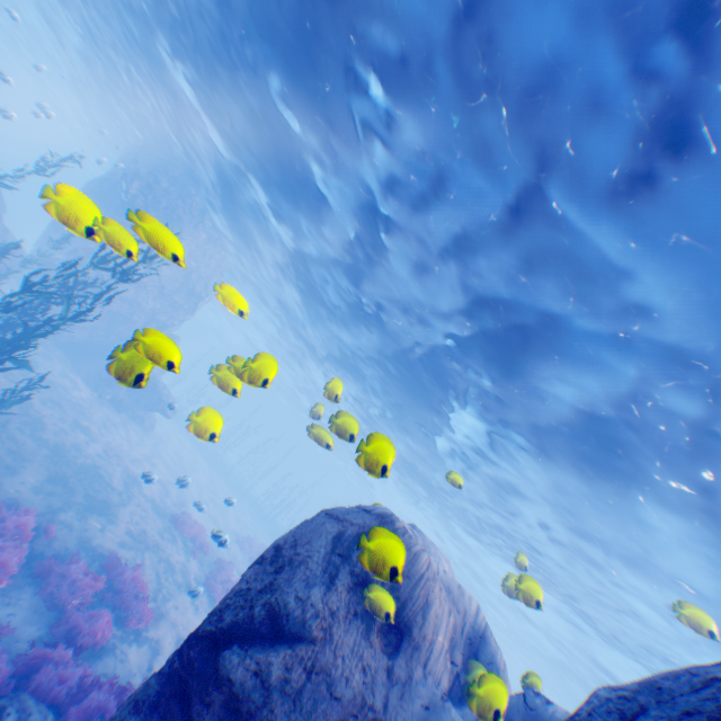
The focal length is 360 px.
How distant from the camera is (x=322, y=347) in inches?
1010

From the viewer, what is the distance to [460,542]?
106 feet

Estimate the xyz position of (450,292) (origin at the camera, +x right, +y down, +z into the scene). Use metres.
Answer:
(2.83, -2.16, 11.40)

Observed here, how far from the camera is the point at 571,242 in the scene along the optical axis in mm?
7488

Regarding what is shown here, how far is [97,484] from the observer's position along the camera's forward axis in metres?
14.2

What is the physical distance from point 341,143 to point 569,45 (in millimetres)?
6622

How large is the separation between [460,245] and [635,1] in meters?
5.37

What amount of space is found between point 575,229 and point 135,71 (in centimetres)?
2361

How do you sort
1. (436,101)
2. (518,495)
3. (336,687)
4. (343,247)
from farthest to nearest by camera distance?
(518,495), (343,247), (436,101), (336,687)

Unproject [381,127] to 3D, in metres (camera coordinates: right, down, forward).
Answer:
(0.54, -5.99, 9.28)

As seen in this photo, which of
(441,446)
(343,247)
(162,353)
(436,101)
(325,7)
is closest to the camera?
(162,353)

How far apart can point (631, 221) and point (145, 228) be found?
7.69m

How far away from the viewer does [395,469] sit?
108ft

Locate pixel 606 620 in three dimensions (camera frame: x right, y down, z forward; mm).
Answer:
(12824, 13528, 18781)

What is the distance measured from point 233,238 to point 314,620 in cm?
2484

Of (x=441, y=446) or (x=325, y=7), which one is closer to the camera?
(x=325, y=7)

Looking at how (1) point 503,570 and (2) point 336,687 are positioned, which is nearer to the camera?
(2) point 336,687

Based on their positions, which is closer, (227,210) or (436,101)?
(436,101)

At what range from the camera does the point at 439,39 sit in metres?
6.89

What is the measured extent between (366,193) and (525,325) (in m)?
6.27

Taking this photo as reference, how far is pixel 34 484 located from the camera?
11.7 meters

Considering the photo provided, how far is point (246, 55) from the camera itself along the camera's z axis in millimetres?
11469

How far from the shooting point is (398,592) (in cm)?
533
